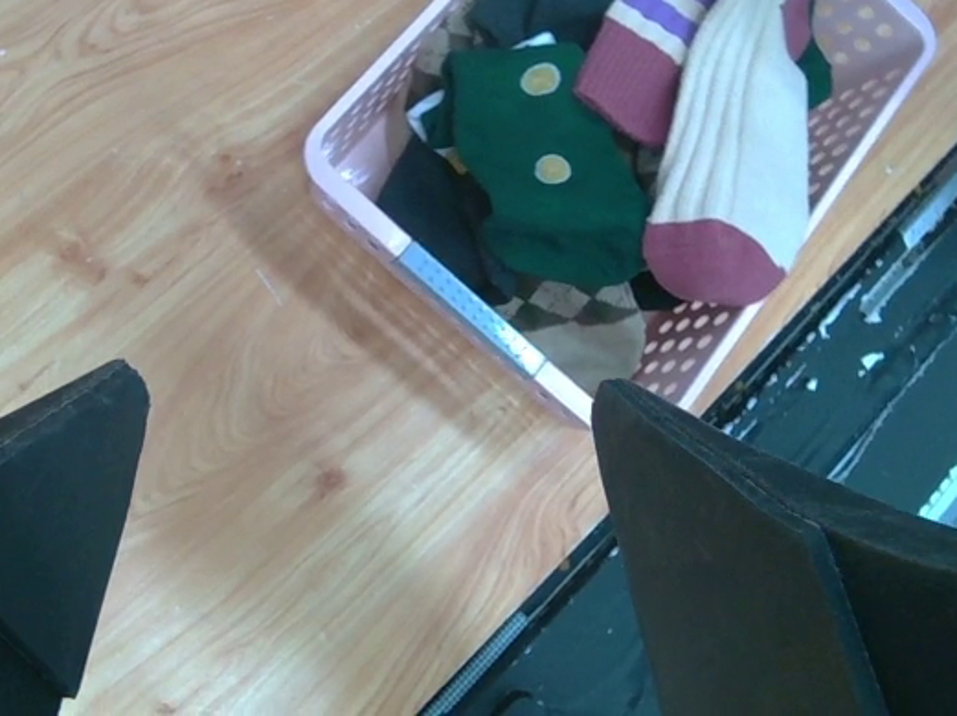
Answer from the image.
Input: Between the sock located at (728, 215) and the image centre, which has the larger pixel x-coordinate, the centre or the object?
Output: the object
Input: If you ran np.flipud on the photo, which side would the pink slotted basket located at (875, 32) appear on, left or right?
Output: right
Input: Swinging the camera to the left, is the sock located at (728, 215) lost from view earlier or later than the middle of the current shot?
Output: earlier
